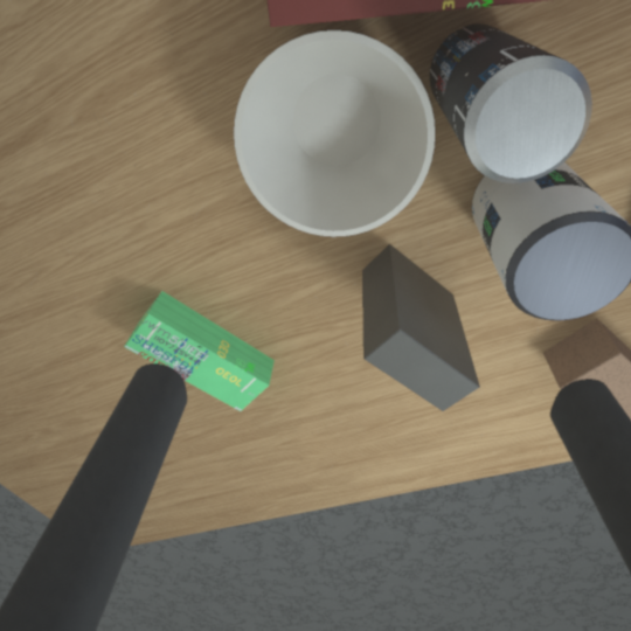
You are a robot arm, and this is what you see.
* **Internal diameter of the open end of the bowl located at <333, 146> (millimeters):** 114 mm
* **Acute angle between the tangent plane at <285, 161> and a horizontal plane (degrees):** 64°
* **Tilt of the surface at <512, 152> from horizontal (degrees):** 0°
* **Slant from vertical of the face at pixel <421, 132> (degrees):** 24°
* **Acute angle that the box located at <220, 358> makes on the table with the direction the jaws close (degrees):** 38°
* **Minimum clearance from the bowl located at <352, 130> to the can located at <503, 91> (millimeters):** 6 mm
